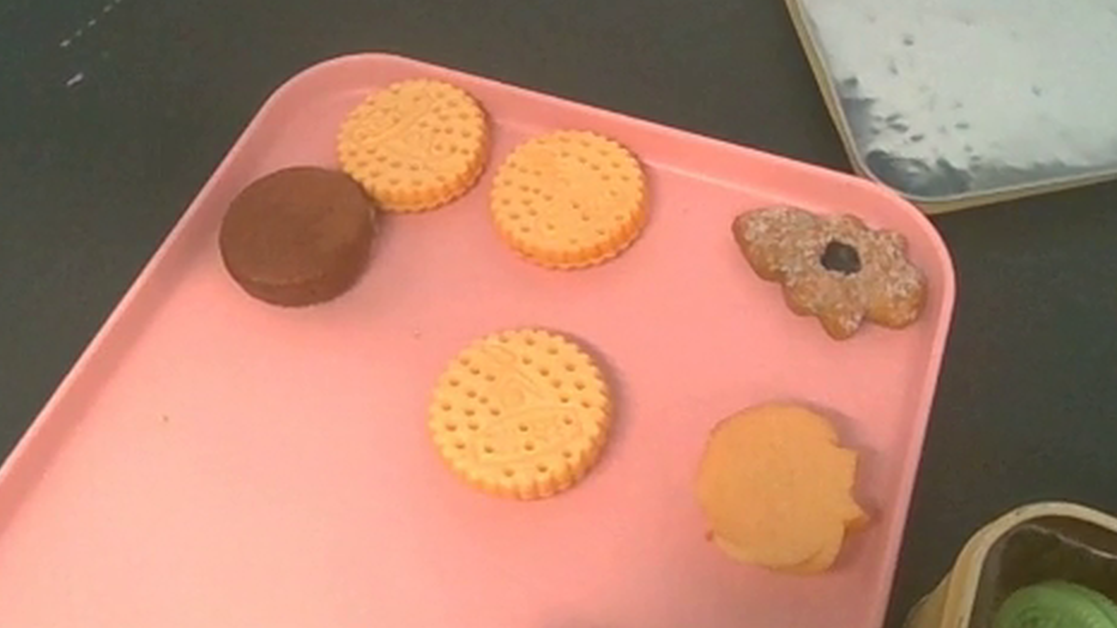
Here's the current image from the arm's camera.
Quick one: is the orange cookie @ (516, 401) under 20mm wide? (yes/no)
No.
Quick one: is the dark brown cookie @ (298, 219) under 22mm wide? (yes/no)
No.
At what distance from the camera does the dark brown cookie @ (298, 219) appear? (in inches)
Close to 11.9in.
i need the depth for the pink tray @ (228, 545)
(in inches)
Maybe 10.4in.
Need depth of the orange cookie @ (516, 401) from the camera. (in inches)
It's roughly 10.7in from the lens.
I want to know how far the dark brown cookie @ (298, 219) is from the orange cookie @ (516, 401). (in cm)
Around 8.6cm, point to point.
